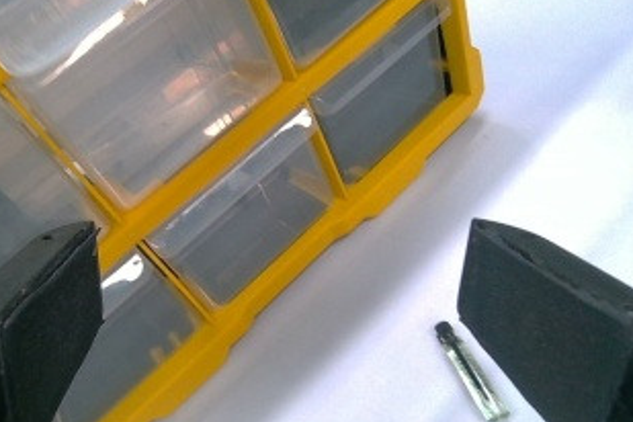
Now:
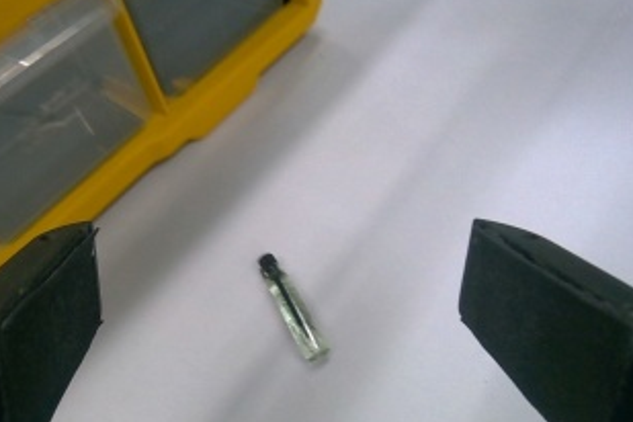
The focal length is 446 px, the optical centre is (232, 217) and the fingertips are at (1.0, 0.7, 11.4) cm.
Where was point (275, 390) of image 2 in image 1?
out of view
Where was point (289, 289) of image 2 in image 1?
[466, 354]
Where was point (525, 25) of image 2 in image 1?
out of view
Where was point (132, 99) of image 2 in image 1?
[319, 189]
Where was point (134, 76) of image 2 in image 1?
[320, 170]
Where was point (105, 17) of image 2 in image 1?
[305, 136]
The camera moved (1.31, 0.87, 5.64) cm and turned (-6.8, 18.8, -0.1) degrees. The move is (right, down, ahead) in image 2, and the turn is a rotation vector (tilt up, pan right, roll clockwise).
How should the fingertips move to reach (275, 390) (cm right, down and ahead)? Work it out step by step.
Same point in image 1: out of view, so can't triangulate
Depth ≈ 17.6 cm
Right of the camera = (x − centre x) × depth / focal length = (275 − 232) × 17.6 / 446 = 1.7 cm
Down from the camera = (y − centre y) × depth / focal length = (390 − 217) × 17.6 / 446 = 6.8 cm
Offset = (right, down, depth) − fingertips = (1.7, 6.8, 17.6) − (1.0, 0.7, 11.4) = (0.7, 6.1, 6.2) cm
If I closed now, would that point be between the fingertips? no
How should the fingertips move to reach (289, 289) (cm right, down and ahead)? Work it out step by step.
Same point in image 1: (466, 354)
Lens distortion: small
Corrected for the turn = (466, 354) rotated by (6.8, -18.8, 0.1) degrees = (298, 287)
Disparity in x = 298 − 289 = 9 px, too small to triangulate
Depth ≈ 19.8 cm
Right of the camera = (x − centre x) × depth / focal length = (289 − 232) × 19.8 / 446 = 2.5 cm
Down from the camera = (y − centre y) × depth / focal length = (289 − 217) × 19.8 / 446 = 3.2 cm
Offset = (right, down, depth) − fingertips = (2.5, 3.2, 19.8) − (1.0, 0.7, 11.4) = (1.5, 2.5, 8.4) cm
If I closed now, would that point be between the fingertips? no
